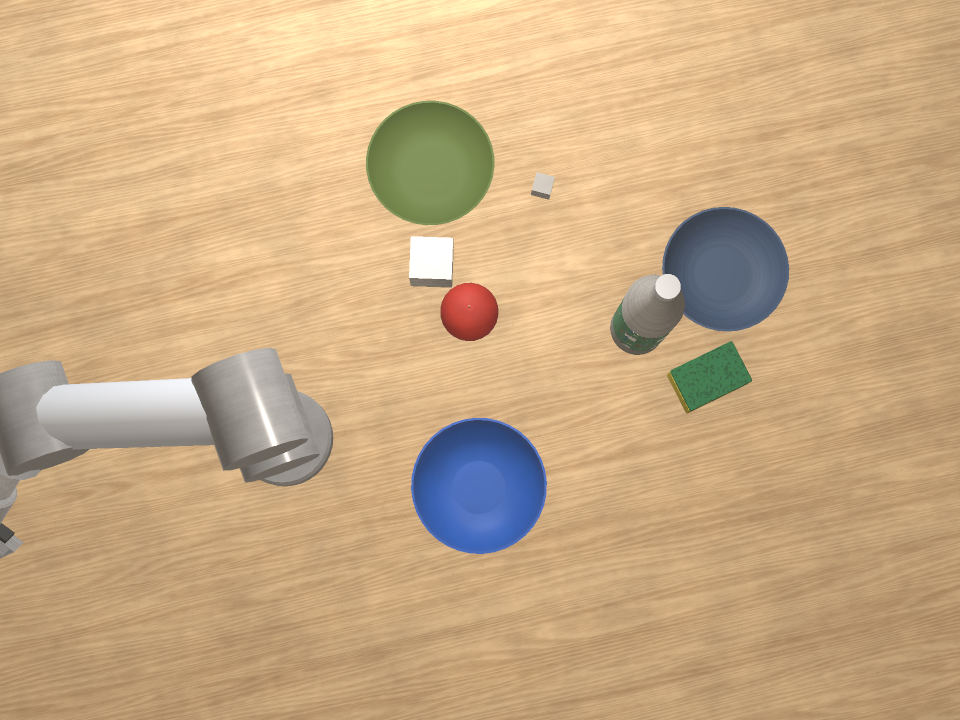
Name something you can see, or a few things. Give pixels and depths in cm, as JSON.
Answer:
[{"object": "sponge", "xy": [709, 377], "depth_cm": 184.2}, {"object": "bottle", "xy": [647, 313], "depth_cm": 167.0}]

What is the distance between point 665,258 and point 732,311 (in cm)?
12.2

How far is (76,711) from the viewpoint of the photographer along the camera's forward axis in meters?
1.813

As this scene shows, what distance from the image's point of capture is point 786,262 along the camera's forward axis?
1.866m

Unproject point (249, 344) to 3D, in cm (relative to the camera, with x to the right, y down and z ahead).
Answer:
(-32.2, -2.2, 188.4)

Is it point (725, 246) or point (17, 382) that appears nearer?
point (17, 382)

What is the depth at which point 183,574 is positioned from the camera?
1839 mm

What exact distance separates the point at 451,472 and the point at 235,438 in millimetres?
461

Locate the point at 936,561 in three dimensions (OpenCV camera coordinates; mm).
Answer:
(625, 276, 1847)

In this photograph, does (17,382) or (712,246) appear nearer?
(17,382)

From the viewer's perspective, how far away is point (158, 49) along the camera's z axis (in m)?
1.944

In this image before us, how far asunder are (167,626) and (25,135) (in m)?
0.724

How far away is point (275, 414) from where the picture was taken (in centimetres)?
146.8

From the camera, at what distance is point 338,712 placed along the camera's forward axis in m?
1.815

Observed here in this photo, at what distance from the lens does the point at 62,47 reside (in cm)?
194.3

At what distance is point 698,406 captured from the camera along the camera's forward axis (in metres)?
1.836

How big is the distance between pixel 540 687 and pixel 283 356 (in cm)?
57.5
